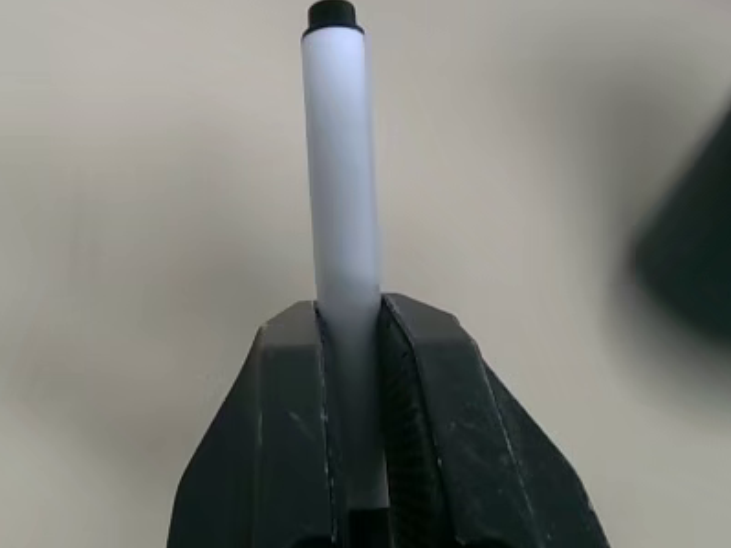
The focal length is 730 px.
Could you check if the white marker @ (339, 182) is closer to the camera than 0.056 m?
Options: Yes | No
No
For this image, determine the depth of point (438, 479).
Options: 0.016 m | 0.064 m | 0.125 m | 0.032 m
0.064 m
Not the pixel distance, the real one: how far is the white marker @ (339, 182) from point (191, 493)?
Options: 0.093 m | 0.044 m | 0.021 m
0.044 m
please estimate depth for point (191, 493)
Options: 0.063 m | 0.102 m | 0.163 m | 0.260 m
0.063 m
